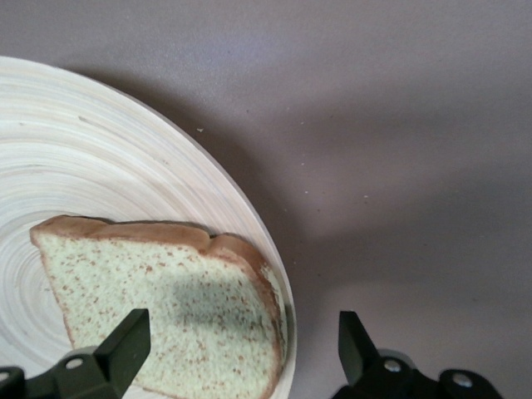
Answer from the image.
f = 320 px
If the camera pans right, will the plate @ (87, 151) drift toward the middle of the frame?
no
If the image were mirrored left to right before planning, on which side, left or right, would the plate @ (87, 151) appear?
right
